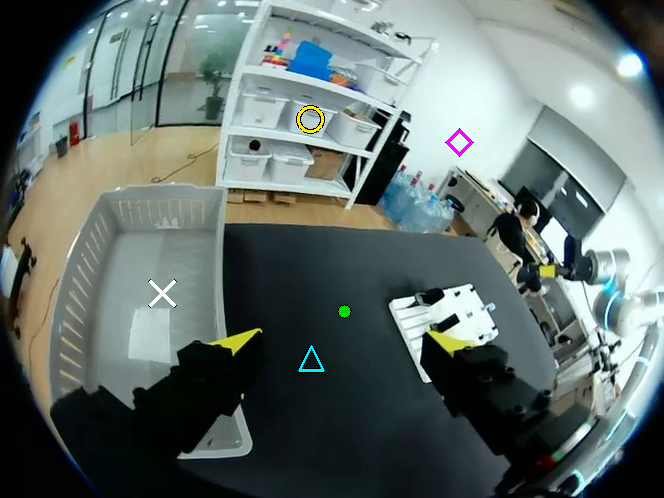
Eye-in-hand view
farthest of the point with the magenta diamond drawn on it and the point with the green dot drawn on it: the point with the magenta diamond drawn on it
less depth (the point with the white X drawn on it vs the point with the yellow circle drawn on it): the point with the white X drawn on it
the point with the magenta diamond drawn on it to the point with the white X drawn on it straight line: 2.9 m
